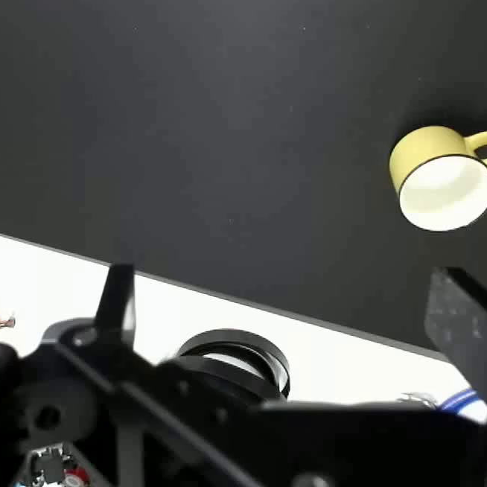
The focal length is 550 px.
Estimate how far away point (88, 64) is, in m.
0.638
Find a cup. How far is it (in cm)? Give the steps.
Position in the image: (443, 179)
Opposite edges: (446, 230), (454, 131)
Size in the image = sqrt((454 - 446)**2 + (230 - 131)**2) = 99 px
Real size ~ 10.9 cm
Depth = focal length * real size / size in the image = 550 * 10.9 / 99 = 60.6 cm
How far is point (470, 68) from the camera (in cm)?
58.4
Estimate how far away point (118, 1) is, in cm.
59.3
